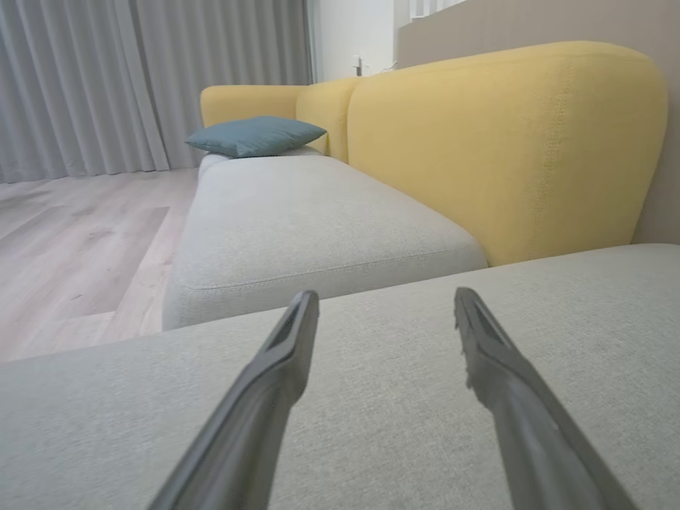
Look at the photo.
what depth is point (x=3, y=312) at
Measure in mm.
1136 mm
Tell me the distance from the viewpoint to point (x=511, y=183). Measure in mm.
601 mm
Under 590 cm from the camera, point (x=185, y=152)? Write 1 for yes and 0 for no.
1
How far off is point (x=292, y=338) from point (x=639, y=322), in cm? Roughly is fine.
36 cm
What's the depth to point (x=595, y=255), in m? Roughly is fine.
0.47 m
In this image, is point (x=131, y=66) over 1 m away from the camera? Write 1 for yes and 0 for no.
1
